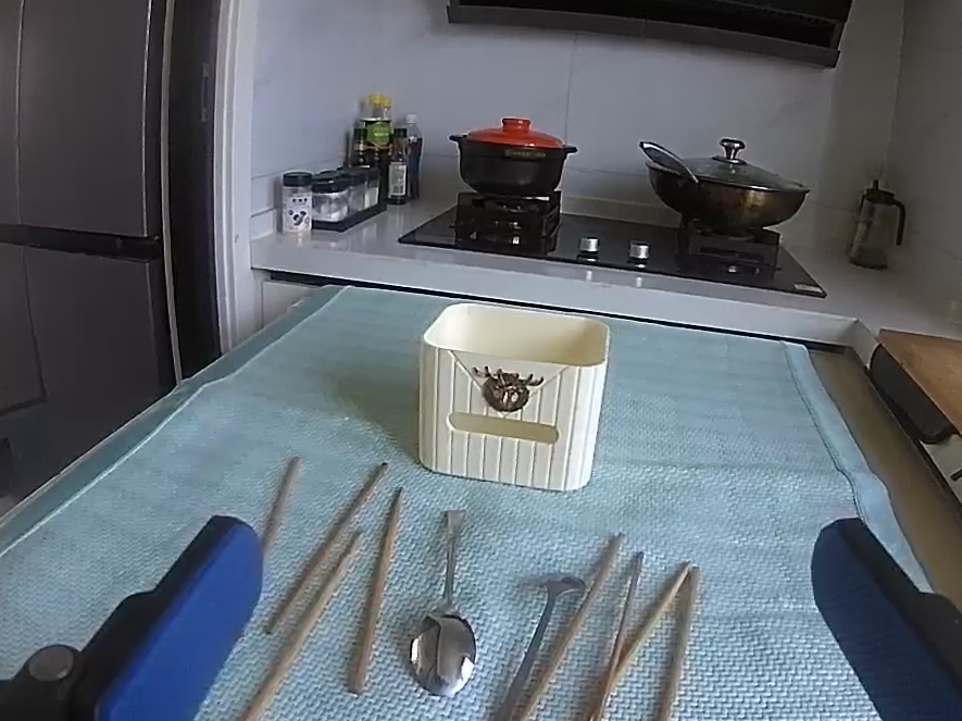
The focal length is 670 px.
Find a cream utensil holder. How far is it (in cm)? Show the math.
Position in the image: (511, 382)
Edge pixels: (420, 382), (600, 408)
Size in pixels = sqrt((600 - 420)^2 + (408 - 382)^2) = 182 px
Actual size: about 15.6 cm
Distance from the camera = focal length * actual size / size in pixels = 670 * 15.6 / 182 = 57.4 cm
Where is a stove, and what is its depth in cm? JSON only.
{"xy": [529, 230], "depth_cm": 125.2}
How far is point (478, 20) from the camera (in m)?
1.39
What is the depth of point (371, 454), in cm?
61.6
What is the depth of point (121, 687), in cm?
6.5
